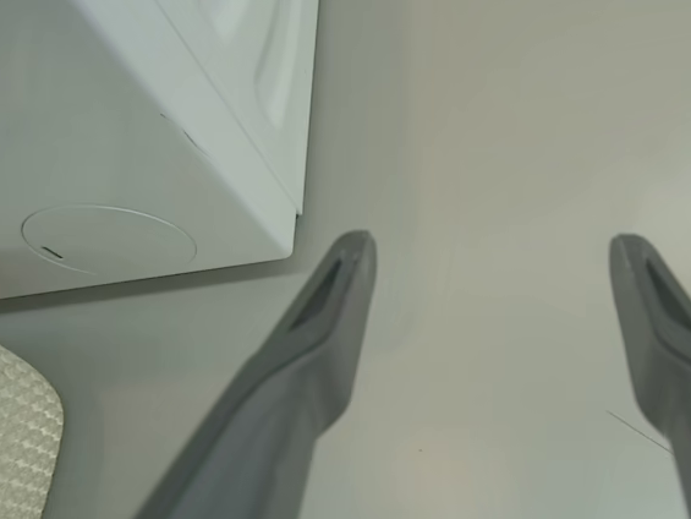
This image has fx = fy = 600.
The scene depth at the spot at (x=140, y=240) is 414 mm.
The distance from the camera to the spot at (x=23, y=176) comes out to 352 mm.
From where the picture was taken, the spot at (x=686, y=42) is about 462 mm away.
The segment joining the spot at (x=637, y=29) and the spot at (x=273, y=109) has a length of 327 mm.
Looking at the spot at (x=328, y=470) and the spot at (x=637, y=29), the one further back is the spot at (x=637, y=29).
